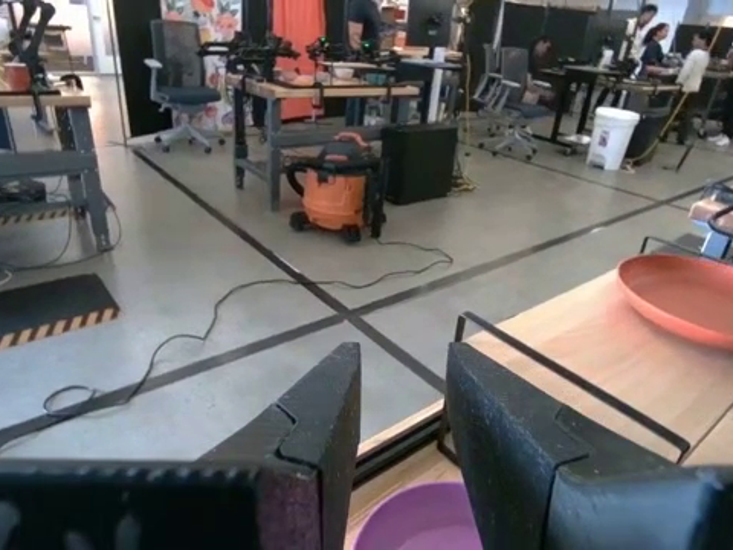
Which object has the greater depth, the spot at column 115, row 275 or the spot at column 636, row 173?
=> The spot at column 636, row 173.
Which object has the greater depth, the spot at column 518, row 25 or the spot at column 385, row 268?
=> The spot at column 518, row 25.
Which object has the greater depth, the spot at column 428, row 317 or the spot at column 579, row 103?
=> The spot at column 579, row 103.
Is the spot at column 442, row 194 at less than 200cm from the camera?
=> No.
